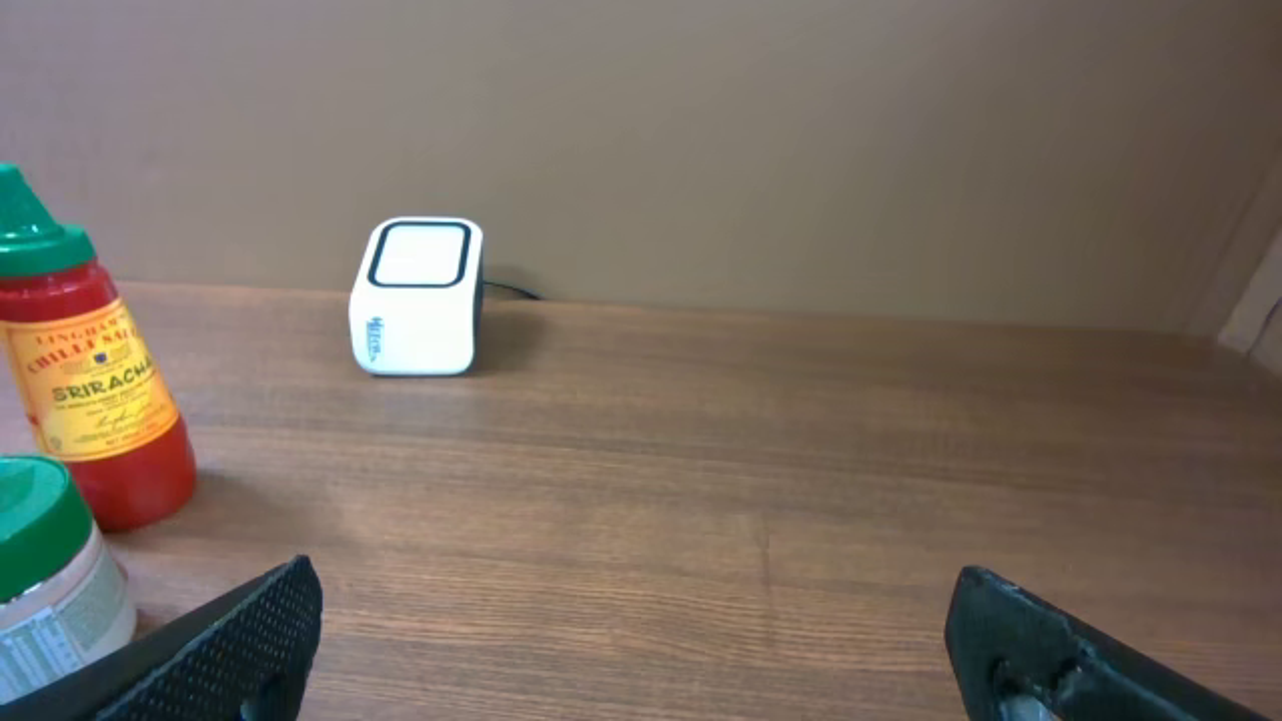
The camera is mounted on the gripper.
- If you crop this photo from the top edge downward, is the bottle located at <105, 419> the last of the two to be cut away, compared with the white scanner?
A: no
B: yes
- B
- If the gripper were lined up over the bottle located at <105, 419> but meant to reach the white scanner, which way should it shift in the image, right or left?
A: left
B: right
- B
- Should the photographer's focus distance for the bottle located at <105, 419> be set farther or nearer compared with that for the white scanner?
A: nearer
B: farther
- A
- Pushing a blind up over this picture from the bottom, which disappears first: the bottle located at <105, 419> or the white scanner?
A: the bottle
B: the white scanner
- A
- Which of the white scanner or the bottle located at <105, 419> could a straight wire from the camera reach only using the longer length?
A: the bottle
B: the white scanner
- B
- If a cloth were dragged sideways across the view toward the left, which would be the final one it met, the bottle located at <105, 419> or the white scanner?
A: the bottle
B: the white scanner
- A
